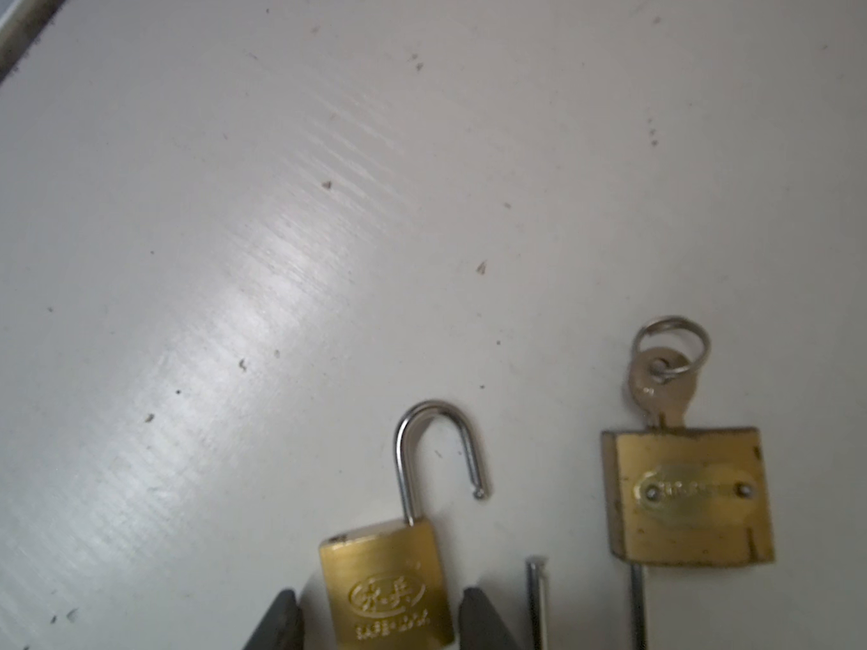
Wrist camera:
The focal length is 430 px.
Query: If I want a cropped picture showing the small brass padlock at <386, 595> without the larger brass padlock at <688, 497>, should I cut from the left or right side?
(A) right
(B) left
Result: A
Query: If you reflected this image in a mirror held along its bottom edge, would the reflection show the small brass padlock at <386, 595> to the left or right of the larger brass padlock at <688, 497>?
(A) left
(B) right
Result: A
Query: With pixel rows counted downward from the top edge, which has the smaller row number, the larger brass padlock at <688, 497> or the small brass padlock at <386, 595>?
(A) the larger brass padlock
(B) the small brass padlock
Result: A
